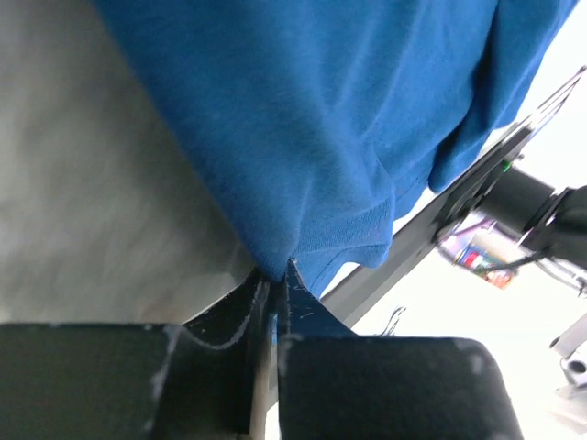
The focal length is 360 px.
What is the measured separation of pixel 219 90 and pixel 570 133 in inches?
27.80

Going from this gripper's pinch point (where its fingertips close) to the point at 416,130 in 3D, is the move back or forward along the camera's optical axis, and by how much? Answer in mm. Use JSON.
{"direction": "forward", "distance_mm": 25}

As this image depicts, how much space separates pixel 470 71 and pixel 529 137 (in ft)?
1.166

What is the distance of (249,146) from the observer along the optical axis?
97 millimetres

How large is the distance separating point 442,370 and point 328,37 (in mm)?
90

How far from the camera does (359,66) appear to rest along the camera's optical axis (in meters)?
0.114

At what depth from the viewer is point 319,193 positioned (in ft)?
0.439

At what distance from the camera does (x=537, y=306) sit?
75.6cm

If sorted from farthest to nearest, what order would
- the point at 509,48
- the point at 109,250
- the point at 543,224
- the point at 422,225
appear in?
the point at 543,224 → the point at 422,225 → the point at 509,48 → the point at 109,250

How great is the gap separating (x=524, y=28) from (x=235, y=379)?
0.187 meters

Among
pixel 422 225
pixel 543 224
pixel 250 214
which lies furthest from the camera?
pixel 543 224

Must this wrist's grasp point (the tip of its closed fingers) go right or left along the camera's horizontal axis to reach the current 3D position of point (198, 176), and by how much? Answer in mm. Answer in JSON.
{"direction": "left", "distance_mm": 19}

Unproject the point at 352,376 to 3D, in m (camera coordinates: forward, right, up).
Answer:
(0.031, 0.005, -0.013)

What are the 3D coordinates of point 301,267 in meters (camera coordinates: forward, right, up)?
(0.159, 0.004, -0.020)

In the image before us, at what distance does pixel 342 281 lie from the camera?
25.2 cm

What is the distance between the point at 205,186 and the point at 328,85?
0.047m

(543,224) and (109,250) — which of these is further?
(543,224)

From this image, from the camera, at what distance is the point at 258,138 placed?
99 mm

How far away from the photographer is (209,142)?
0.288ft

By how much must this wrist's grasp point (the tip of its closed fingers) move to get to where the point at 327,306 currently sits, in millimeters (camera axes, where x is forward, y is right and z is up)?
(106, 31, -42)

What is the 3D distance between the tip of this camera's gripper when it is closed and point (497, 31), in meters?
0.147

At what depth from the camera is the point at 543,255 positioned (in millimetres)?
357

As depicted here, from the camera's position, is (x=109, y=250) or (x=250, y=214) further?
(x=250, y=214)

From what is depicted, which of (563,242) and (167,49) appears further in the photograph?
(563,242)

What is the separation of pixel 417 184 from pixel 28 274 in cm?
20.2

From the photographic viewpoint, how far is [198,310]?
5.32 inches

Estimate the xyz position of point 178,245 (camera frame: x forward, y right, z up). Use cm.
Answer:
(10.6, -3.4, -0.7)
